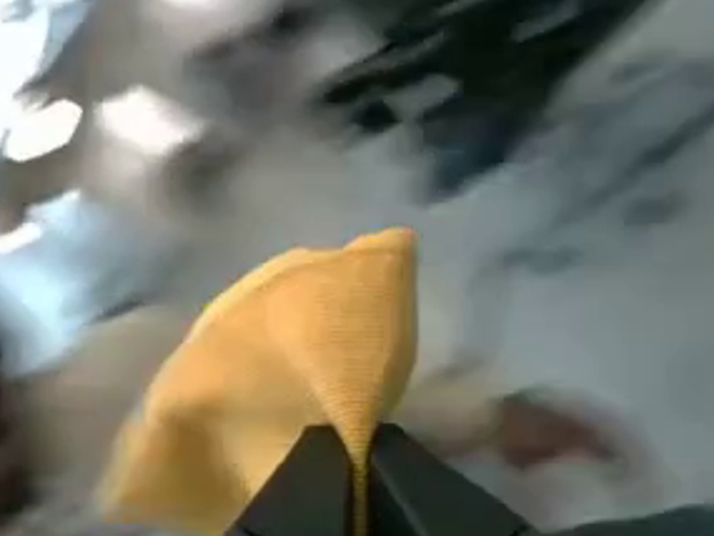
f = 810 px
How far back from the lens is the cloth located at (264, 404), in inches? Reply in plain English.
From the viewpoint of this photo, the cloth located at (264, 404) is 4.3in away.
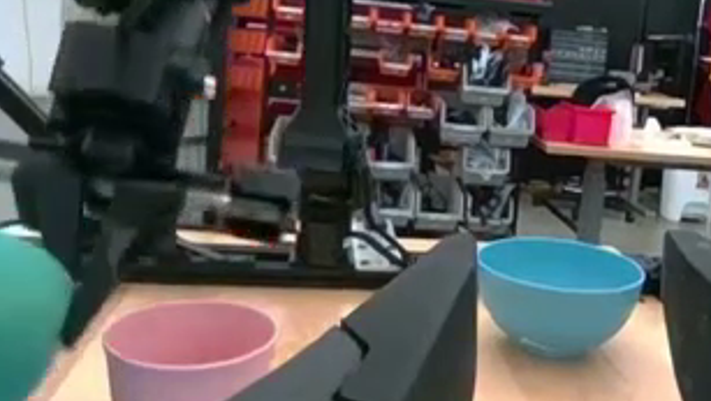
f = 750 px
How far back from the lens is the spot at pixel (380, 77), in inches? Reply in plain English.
From the viewpoint of this photo, the spot at pixel (380, 77) is 90.2in away.
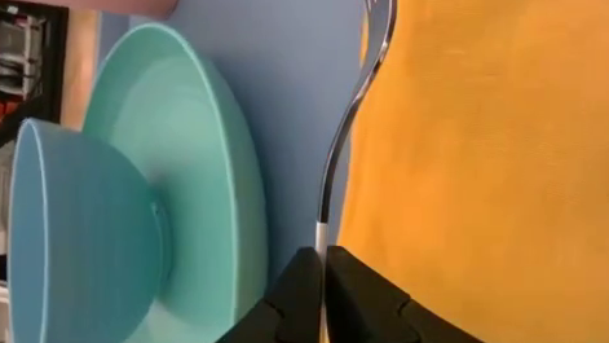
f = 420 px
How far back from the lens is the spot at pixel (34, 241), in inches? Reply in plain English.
From the viewpoint of this photo, the spot at pixel (34, 241) is 9.8in away.
